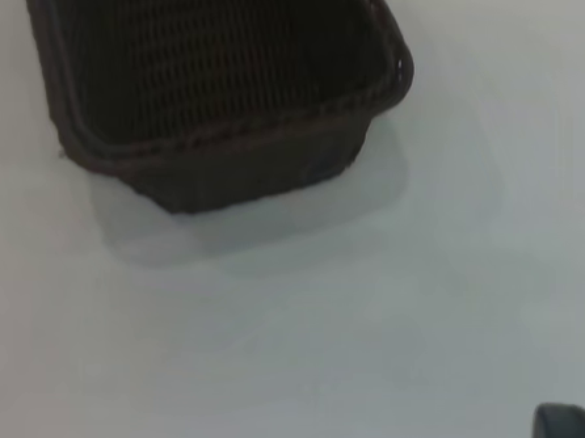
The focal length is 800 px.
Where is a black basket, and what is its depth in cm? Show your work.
Pixel: (223, 154)
Edges: (43, 78), (412, 78)
Size in pixels = 412 - 43 = 369 px
Physical size: about 19.7 cm
Distance from the camera = focal length * physical size / size in pixels = 800 * 19.7 / 369 = 42.7 cm
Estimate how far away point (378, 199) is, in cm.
53.4
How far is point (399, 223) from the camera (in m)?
0.526
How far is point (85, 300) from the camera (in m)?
0.480
